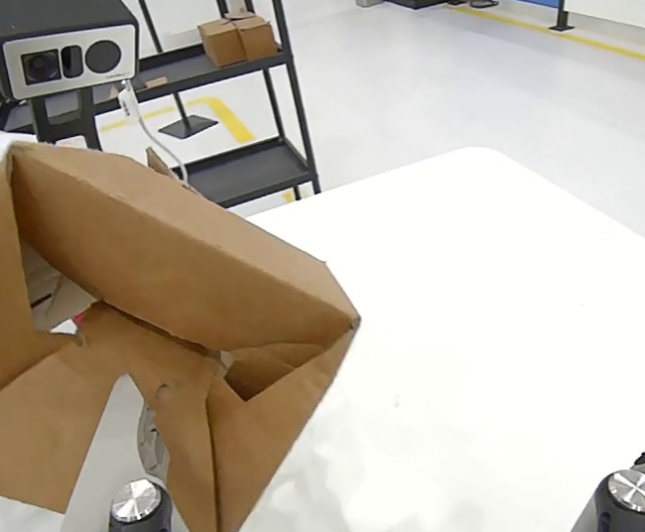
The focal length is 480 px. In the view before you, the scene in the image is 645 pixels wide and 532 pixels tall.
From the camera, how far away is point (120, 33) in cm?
28.2

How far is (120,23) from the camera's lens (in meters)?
0.279

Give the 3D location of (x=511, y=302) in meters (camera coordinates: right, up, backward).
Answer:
(0.183, -0.040, -0.472)

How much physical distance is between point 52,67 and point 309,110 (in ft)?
8.920

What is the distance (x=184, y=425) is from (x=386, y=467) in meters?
0.252

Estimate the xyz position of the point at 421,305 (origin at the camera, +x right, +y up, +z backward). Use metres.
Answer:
(0.092, -0.046, -0.499)

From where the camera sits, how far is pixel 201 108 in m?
3.223

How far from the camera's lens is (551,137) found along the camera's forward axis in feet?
7.197

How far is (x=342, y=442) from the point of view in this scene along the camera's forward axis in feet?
1.257

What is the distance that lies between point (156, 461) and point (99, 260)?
6.2 cm

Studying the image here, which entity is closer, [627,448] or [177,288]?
[177,288]

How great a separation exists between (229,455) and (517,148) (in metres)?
2.269

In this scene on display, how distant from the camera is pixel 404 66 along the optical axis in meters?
3.294

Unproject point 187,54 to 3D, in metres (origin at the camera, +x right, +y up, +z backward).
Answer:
(-0.415, 0.607, -1.610)

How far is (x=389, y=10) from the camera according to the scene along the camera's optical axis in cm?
461.1

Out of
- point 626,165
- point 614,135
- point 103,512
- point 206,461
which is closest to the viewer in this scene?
point 103,512

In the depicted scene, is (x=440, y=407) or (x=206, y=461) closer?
(x=206, y=461)

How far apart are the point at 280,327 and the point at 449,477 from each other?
0.261 m

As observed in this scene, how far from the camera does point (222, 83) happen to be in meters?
3.571

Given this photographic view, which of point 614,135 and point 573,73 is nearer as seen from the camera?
point 614,135

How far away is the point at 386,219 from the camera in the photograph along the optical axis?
0.646m

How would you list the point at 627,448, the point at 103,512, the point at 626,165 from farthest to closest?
the point at 626,165 > the point at 627,448 > the point at 103,512

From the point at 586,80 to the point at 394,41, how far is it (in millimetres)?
1608
